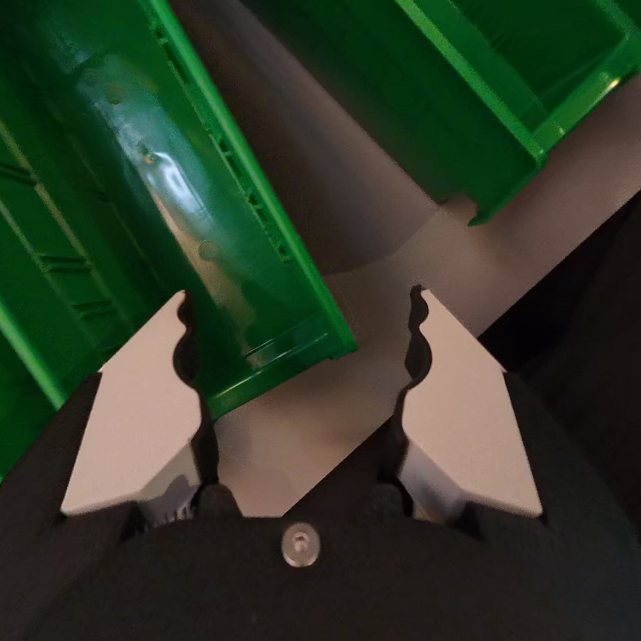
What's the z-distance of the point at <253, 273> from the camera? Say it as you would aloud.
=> two hundred millimetres
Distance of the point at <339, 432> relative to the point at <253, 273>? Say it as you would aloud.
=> one hundred twenty-two millimetres
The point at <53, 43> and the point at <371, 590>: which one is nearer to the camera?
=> the point at <371, 590>
